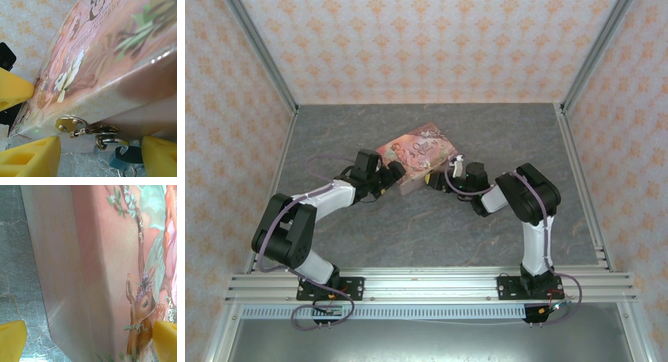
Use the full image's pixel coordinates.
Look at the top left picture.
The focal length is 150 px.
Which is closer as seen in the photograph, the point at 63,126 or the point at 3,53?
the point at 63,126

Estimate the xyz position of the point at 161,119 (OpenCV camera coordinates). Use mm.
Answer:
(33, 14, 64)

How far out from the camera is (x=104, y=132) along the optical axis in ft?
0.26

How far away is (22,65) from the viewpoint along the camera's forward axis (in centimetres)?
62.8

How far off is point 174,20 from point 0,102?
0.488 ft

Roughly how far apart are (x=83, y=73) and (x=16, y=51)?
24.82 inches

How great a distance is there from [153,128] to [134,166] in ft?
0.15

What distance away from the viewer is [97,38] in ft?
0.24

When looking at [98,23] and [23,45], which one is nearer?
[98,23]

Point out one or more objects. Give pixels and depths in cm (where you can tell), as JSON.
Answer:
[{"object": "metal hasp", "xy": [67, 124], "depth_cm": 7.5}, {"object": "small ring", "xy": [126, 173]}]

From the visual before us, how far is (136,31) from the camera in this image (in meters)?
0.05

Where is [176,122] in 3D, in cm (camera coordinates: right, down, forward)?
(4.1, 1.6, 6.5)

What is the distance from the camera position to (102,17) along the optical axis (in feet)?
0.26

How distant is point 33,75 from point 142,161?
627 millimetres

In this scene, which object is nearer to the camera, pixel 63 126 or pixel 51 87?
pixel 63 126

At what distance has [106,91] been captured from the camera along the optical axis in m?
0.05

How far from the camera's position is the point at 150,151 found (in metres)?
0.08

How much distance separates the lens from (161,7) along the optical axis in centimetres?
4.2
